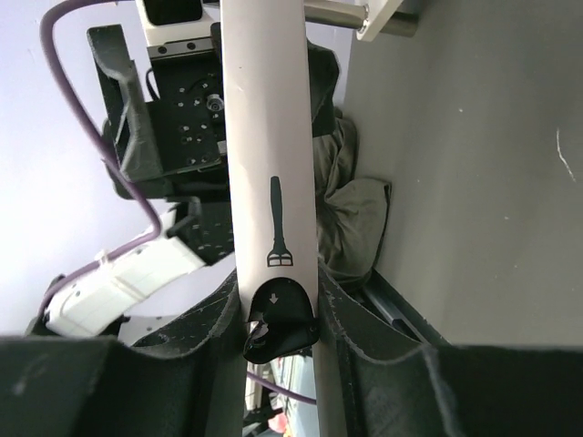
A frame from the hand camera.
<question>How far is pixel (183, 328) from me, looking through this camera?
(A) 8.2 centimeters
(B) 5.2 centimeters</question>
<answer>A</answer>
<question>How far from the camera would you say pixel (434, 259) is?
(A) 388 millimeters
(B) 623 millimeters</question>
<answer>A</answer>
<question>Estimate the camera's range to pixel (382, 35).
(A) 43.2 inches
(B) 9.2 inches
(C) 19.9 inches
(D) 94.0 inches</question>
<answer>C</answer>
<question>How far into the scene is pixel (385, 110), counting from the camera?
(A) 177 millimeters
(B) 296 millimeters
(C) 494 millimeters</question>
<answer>C</answer>
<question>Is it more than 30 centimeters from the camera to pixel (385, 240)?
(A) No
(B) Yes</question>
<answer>B</answer>
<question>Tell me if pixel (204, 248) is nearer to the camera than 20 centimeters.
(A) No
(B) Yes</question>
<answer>A</answer>
